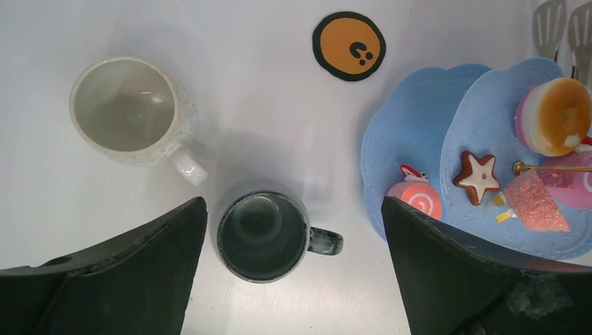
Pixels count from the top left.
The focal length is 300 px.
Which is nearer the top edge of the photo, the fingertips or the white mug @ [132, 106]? The white mug @ [132, 106] is nearer the top of the photo than the fingertips.
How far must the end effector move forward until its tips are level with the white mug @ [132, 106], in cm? It's 15.7 centimetres.
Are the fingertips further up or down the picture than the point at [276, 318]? The fingertips are further up in the picture.
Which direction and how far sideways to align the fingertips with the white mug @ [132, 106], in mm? Just about 163 millimetres to the left.
